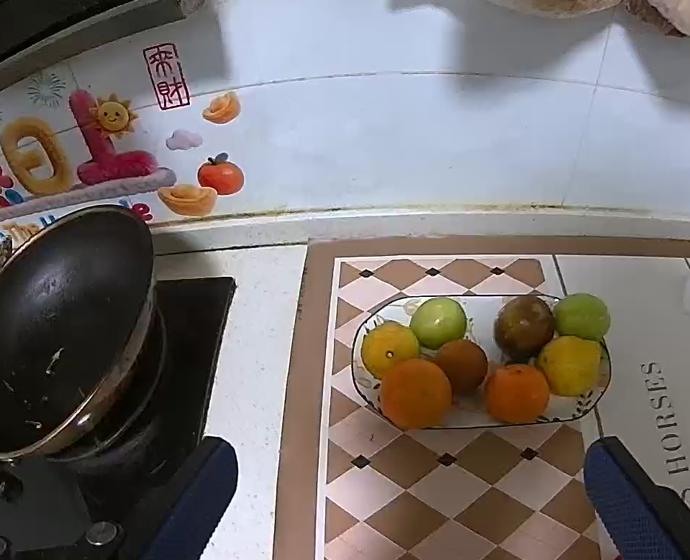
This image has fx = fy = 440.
The photo places the spot at x=188, y=1 at a depth of 300 mm.
The photo places the gas stove at x=180, y=367 at a depth of 488 mm.
The photo places the wok at x=52, y=328 at a depth of 467 mm.
The photo places the spot at x=139, y=208 at a depth of 577 mm.
The photo places the spot at x=529, y=270 at a depth of 525 mm.
